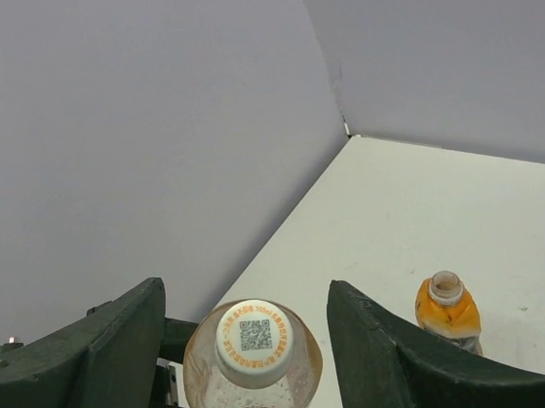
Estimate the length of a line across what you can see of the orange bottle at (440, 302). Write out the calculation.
Physical size ≈ 6.5 cm
Opposite edges: (418, 291), (479, 321)
Size in pixels = √((479 - 418)² + (321 - 291)²) = 68 px
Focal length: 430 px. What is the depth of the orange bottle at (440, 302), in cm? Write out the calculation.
Distance = focal length × physical size / size in pixels = 430 × 6.5 / 68 = 41.1 cm
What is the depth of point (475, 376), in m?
0.063
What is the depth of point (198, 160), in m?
0.689
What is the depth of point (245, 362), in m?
0.152
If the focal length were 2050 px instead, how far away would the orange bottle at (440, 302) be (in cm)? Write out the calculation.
Distance = focal length × physical size / size in pixels = 2050 × 6.5 / 68 = 196.0 cm
